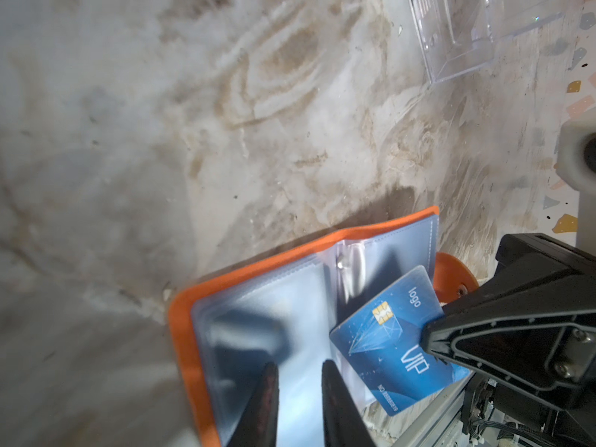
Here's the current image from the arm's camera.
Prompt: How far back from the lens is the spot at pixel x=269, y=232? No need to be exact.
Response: 96 millimetres or so.

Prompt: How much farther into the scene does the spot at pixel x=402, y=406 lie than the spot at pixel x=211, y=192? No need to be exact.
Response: By about 60 millimetres.

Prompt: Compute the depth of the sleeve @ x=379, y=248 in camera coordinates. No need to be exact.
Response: It's 123 millimetres away.

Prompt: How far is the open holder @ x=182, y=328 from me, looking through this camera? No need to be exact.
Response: Approximately 79 millimetres.

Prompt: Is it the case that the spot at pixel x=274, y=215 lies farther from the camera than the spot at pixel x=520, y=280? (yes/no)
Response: no

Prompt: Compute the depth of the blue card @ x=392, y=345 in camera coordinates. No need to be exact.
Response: Around 126 millimetres.

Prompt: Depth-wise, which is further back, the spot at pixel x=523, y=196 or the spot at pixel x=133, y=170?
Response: the spot at pixel x=523, y=196

